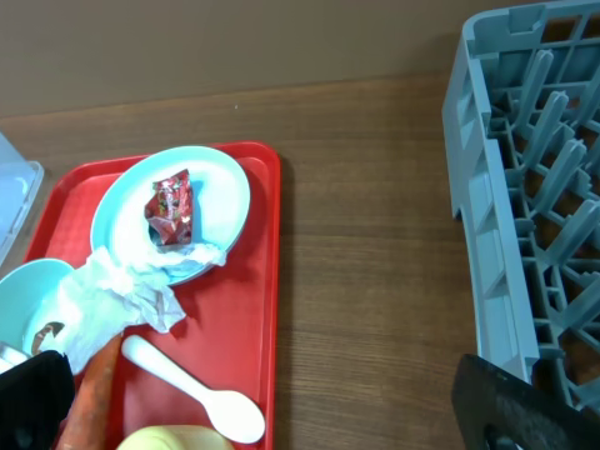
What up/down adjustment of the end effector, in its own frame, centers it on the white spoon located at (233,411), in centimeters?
19.7cm down.

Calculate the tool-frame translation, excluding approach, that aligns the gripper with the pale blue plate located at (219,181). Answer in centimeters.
4.7cm to the left, 7.6cm down.

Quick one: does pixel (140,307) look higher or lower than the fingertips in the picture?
Higher.

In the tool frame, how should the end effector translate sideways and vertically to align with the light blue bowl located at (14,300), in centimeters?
25.5cm to the left, 17.4cm down.

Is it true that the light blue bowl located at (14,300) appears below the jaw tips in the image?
No.

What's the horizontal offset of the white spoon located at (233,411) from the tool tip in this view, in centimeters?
2.1cm to the left.

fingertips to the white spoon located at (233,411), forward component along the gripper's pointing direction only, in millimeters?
157mm.

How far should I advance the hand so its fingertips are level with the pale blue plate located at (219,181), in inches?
14.4in.

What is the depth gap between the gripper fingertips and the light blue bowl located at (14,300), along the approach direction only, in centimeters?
27.2cm.

